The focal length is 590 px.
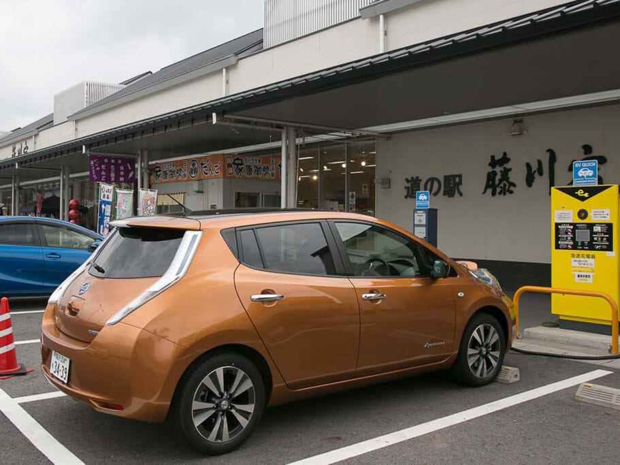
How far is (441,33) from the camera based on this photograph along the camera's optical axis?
13.3 metres

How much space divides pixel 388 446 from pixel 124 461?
1.75 metres

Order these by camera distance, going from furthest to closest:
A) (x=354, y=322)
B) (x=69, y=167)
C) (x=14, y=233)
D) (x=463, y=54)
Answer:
(x=69, y=167) > (x=14, y=233) > (x=463, y=54) > (x=354, y=322)

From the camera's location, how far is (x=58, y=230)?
10.2 metres

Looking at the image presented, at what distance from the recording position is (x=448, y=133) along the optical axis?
13465 millimetres

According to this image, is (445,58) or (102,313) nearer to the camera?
(102,313)

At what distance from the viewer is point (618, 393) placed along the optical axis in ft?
16.0

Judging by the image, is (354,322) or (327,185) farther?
(327,185)

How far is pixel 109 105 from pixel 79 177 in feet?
16.8

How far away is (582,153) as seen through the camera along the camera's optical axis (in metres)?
11.1

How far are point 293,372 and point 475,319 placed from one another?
6.57 feet

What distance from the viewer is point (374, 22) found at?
1469 cm

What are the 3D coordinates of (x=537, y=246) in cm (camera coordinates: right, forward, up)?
(464, 1187, -28)

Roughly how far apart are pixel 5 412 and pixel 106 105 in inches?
906

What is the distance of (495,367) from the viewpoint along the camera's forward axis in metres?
5.49

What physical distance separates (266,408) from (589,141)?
29.6 ft

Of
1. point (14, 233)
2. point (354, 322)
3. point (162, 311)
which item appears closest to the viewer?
point (162, 311)

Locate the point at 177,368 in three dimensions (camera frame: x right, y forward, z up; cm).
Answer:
(-82, 365, -84)

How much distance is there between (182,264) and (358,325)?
1.41 metres

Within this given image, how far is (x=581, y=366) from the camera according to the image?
6277 millimetres

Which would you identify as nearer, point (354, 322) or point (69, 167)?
point (354, 322)

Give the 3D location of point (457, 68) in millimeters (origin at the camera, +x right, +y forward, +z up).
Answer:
(2095, 8297, 2327)

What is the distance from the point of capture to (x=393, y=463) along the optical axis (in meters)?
3.77
